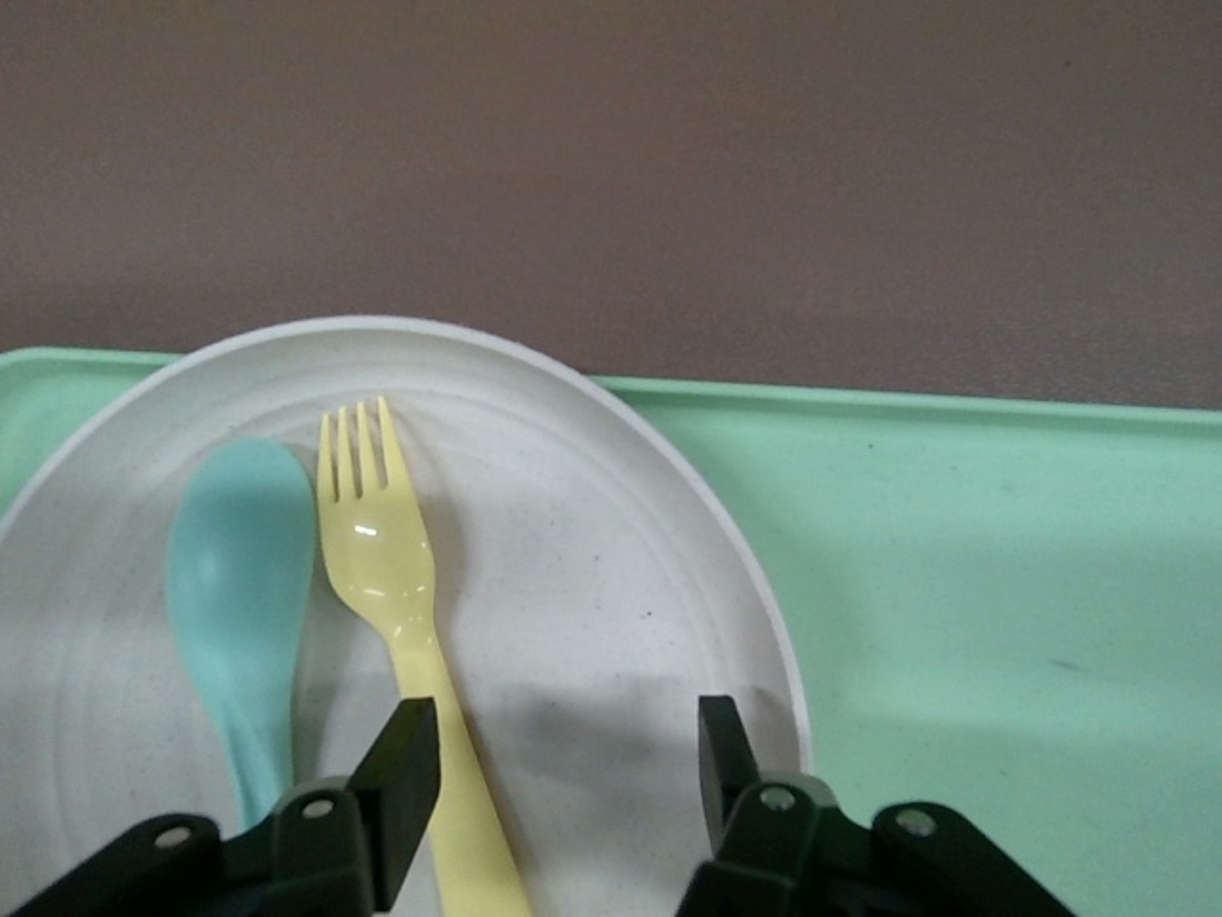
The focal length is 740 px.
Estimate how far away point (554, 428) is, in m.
0.172
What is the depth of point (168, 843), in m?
0.102
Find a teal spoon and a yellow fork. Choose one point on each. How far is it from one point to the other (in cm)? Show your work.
Teal spoon: at (239, 593), depth: about 16.2 cm
Yellow fork: at (398, 602), depth: about 17.4 cm
Offset in the image plane: about 3.2 cm
Depth offset = 17.4 - 16.2 = 1.2 cm
Distance = sqrt(offset in the image plane^2 + depth offset^2) = sqrt(3.2^2 + 1.2^2) = 3.4 cm
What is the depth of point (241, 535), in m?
0.163
